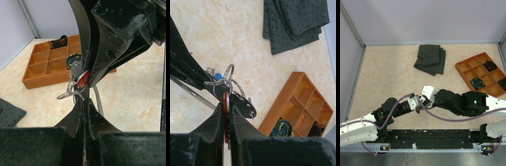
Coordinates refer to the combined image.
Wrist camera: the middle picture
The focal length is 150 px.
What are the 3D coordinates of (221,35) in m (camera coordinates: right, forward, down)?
(-0.084, 0.397, -0.129)

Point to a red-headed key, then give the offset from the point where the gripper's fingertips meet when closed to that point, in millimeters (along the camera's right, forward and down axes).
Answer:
[226, 101], offset (3, -26, -6)

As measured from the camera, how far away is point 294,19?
49.6cm

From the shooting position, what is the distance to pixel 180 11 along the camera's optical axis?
0.330 metres

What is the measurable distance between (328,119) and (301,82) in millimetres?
206

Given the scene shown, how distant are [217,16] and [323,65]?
50.0 cm

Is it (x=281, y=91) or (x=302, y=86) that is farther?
(x=302, y=86)

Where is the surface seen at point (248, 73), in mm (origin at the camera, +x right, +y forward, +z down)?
(-17, 456, -28)

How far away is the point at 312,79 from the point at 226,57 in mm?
392

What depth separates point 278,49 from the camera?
50.0 centimetres

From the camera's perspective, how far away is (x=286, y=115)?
564mm

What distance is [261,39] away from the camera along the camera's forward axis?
1.555ft

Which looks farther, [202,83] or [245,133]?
[202,83]

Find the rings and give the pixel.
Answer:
(227, 78)

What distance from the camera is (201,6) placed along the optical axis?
35.9 centimetres

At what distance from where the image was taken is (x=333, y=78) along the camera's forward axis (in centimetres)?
73.2

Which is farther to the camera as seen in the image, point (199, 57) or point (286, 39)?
point (286, 39)

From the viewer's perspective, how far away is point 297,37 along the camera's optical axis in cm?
53.5

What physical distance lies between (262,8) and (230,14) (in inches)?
4.51
